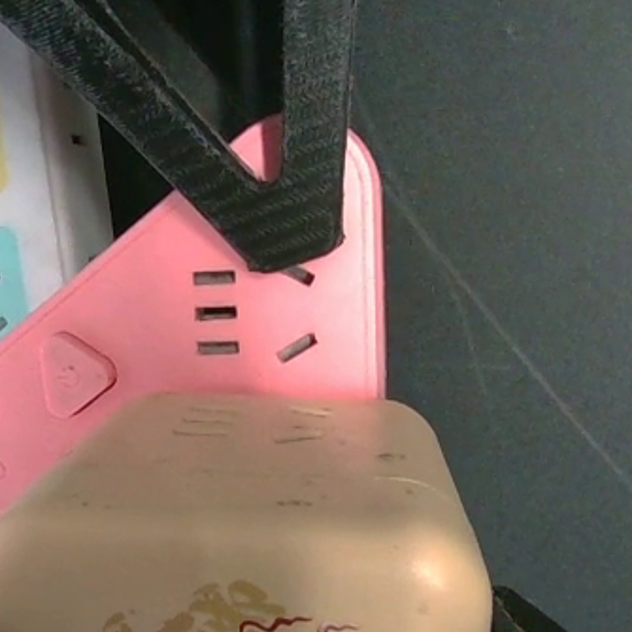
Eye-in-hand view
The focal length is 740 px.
For the fingers to point straight at the cream cube adapter, how much horizontal and vertical travel is needed in m? Format: JSON Count right and up as positive.
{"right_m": 0.000, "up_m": 0.017}
How far in front of the end effector tip, along its axis, is the pink socket block in m? Format: JSON
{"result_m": 0.054}
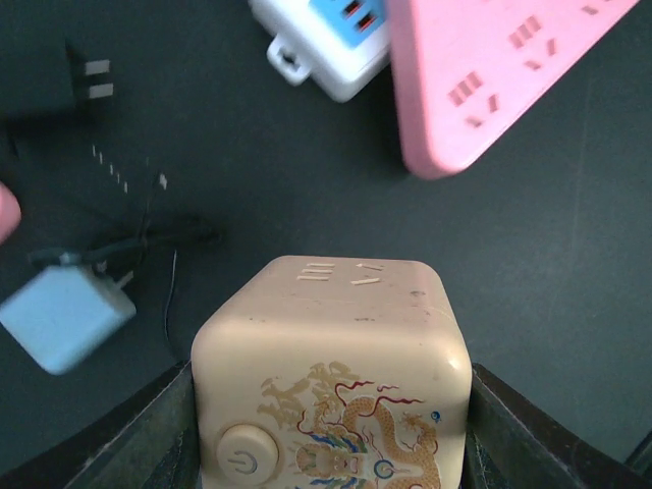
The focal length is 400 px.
For the fingers to point straight at the plug at 44,78, how much horizontal and vertical travel is needed in m? Format: JSON Positive means right and up.
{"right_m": -0.142, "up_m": 0.062}
How far in front of the end effector tip, along its axis, is the plug at 44,78 in m? Format: JSON
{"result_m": 0.138}
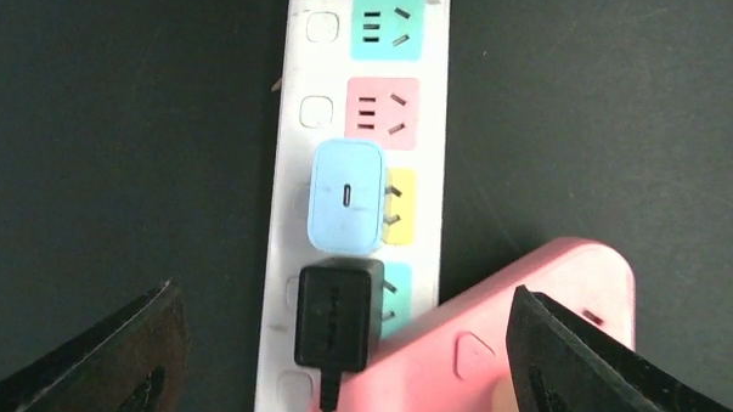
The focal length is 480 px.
How far in front of the end effector tip, along its axis, is the pink plug block at 383,105 in m? Format: JSON
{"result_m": 0.137}
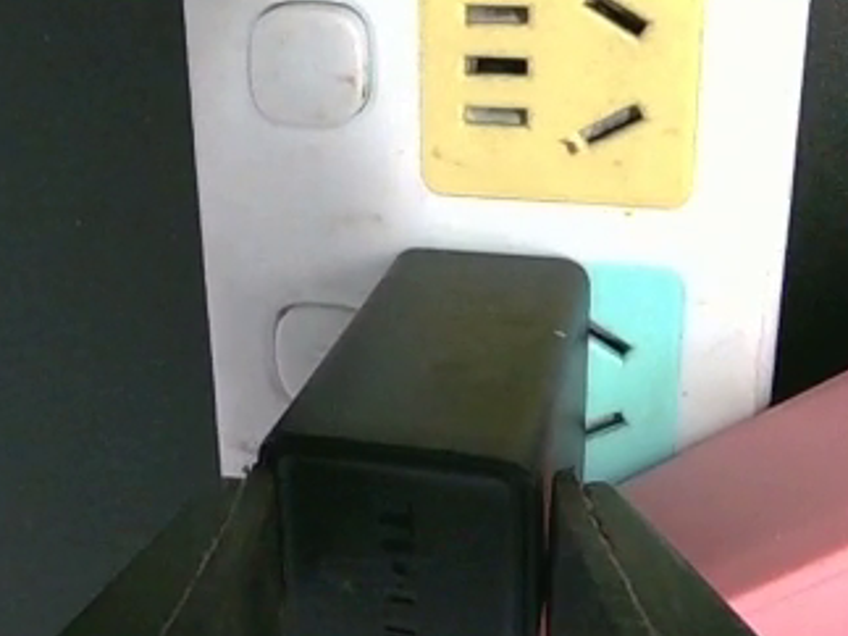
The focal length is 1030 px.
How far in front of the end effector tip, along its axis, is the yellow outlet in m? Format: JSON
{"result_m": 0.045}
